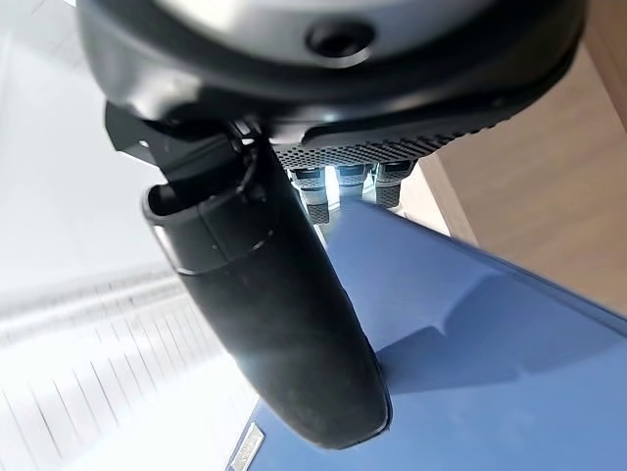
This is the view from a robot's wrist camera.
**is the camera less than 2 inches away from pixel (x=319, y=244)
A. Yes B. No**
B. No

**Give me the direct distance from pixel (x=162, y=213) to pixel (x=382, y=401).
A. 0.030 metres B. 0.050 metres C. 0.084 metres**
C. 0.084 metres

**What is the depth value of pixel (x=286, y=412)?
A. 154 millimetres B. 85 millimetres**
B. 85 millimetres

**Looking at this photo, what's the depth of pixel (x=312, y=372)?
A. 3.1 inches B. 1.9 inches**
A. 3.1 inches

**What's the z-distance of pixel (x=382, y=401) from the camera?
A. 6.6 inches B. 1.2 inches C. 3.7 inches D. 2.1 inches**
C. 3.7 inches

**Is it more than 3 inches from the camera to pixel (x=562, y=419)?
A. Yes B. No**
A. Yes

